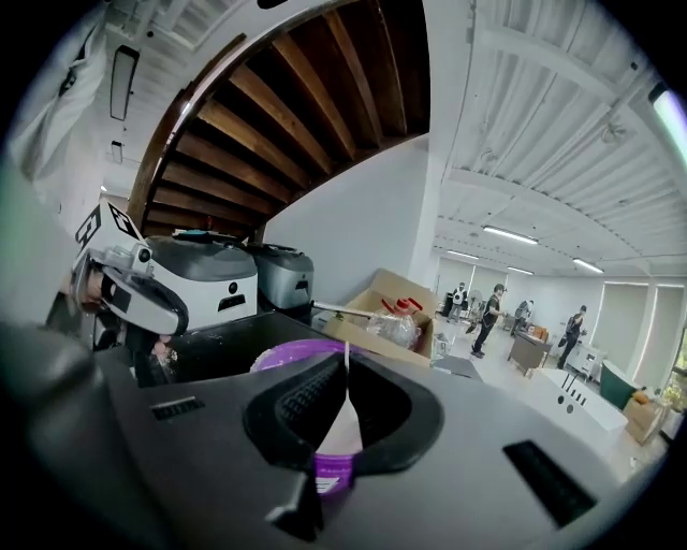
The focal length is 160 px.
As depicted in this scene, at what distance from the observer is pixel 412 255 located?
1373mm

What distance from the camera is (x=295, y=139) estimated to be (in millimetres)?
972

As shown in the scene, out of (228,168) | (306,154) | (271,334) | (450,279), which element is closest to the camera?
(271,334)

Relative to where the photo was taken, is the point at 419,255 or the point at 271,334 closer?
the point at 271,334

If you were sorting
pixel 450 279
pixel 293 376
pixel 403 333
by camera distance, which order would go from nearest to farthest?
pixel 293 376, pixel 403 333, pixel 450 279

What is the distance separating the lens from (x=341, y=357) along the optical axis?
0.317 feet

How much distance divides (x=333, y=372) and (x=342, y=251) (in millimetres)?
1490

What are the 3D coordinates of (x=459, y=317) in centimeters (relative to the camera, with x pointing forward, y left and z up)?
(472.1, -375.4, -149.6)

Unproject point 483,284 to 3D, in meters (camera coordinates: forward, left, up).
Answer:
(4.531, -4.559, -0.383)

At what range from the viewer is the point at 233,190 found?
1249 mm

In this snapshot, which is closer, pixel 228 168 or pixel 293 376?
pixel 293 376

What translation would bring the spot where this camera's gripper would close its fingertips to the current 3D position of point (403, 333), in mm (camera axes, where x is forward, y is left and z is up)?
(624, -272, -238)

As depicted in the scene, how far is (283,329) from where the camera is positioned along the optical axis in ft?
1.777

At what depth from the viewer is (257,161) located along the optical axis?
1.103 m

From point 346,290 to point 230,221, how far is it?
5.157 feet

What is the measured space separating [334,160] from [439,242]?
3.877 meters

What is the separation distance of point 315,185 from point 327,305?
1348 mm

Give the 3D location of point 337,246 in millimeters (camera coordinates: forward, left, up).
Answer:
(1569, 97, 255)

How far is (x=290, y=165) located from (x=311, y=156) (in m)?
0.229

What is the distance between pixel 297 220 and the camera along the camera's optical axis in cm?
168.9

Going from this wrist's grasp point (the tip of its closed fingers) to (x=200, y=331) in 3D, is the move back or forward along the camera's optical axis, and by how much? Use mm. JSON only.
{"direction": "forward", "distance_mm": 255}

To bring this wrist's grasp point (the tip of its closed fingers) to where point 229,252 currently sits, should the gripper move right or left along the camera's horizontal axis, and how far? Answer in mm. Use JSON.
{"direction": "left", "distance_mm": 483}

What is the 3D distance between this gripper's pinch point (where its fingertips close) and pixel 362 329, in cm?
67.5

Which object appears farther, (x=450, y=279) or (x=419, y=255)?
(x=450, y=279)

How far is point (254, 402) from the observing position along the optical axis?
1.73 inches

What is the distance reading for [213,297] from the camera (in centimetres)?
52.2

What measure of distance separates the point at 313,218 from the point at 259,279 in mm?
851
